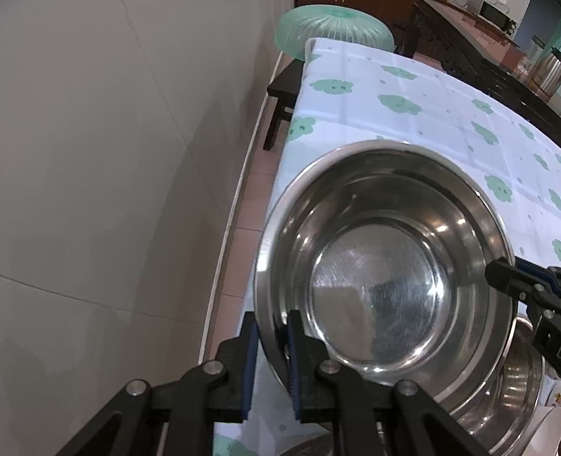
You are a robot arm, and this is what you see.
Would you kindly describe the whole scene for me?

A shiny metal bowl is tilted towards the camera above a table covered in a pale cloth with green cloud-like shapes, with black gripper parts at the bottom and right edges. More metal bowls are partly visible beneath it. A plain, pale wall is on the left, and a round green seat and dark furniture are in the background.

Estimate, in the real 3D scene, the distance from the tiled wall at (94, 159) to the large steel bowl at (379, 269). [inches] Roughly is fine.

~15 inches

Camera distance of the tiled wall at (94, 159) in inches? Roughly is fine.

~11 inches

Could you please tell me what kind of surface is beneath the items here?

A table with a green-patterned white cloth.

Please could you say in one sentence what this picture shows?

The picture shows black grippers beside a tilted shiny metal bowl over a cloth-covered table, next to a pale wall.

